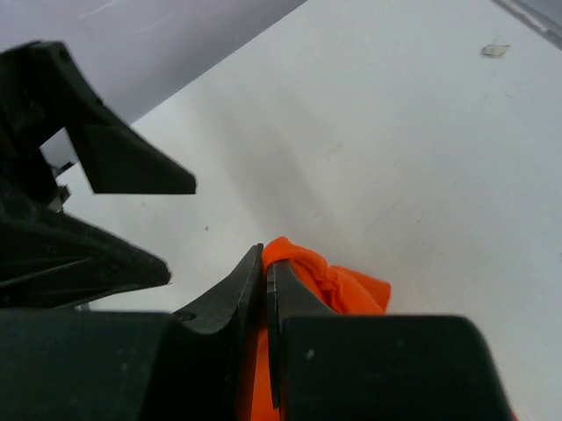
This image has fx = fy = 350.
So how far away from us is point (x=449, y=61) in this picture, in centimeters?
44.6 centimeters from the camera.
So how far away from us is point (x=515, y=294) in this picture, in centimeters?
34.5 centimeters from the camera.
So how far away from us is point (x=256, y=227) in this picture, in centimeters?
45.4 centimeters from the camera.
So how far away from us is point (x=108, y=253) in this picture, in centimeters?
16.1 centimeters from the camera.
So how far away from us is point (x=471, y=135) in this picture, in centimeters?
40.8 centimeters from the camera.
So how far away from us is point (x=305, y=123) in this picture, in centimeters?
48.3 centimeters from the camera.
